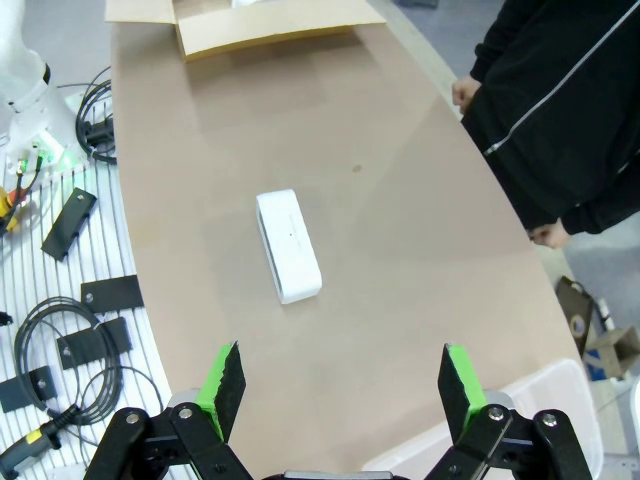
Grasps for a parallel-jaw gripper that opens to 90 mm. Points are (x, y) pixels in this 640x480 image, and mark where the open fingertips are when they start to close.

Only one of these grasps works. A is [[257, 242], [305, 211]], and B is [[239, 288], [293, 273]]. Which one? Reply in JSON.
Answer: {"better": "A", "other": "finger_hits_object"}

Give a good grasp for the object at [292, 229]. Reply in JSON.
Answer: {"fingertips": [[261, 253], [313, 240]]}

